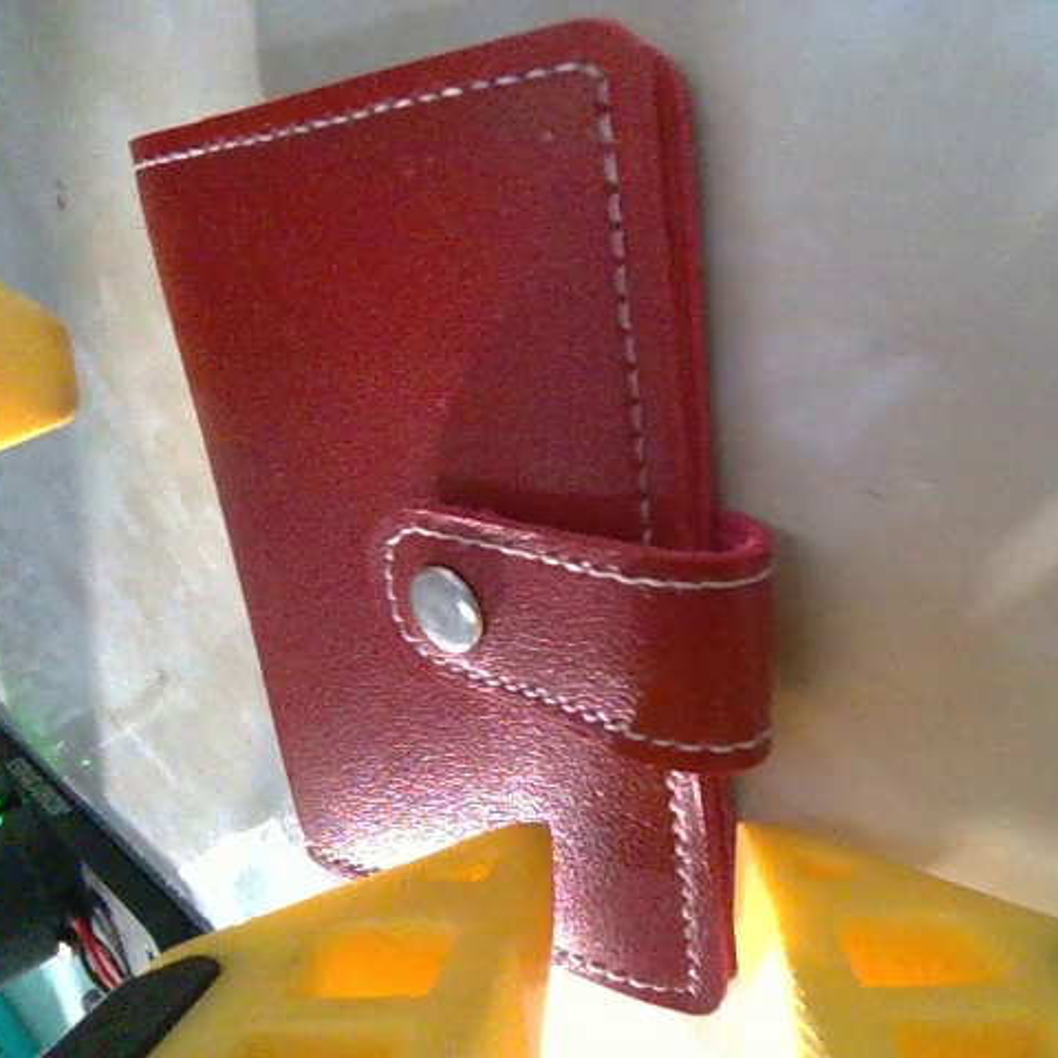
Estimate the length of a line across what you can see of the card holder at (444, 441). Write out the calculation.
True size ≈ 10.5 cm
Edge pixels: (394, 69), (632, 995)
Size in pixels = sqrt((632 - 394)^2 + (995 - 69)^2) = 956 px
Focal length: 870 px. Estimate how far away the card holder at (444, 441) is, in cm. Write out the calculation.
Depth = focal length * true size / size in pixels = 870 * 10.5 / 956 = 9.6 cm
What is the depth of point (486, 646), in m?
0.090
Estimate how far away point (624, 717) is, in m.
0.082
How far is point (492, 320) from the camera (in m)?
0.081
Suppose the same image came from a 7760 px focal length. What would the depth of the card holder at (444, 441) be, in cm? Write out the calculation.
Depth = focal length * true size / size in pixels = 7760 * 10.5 / 956 = 85.2 cm
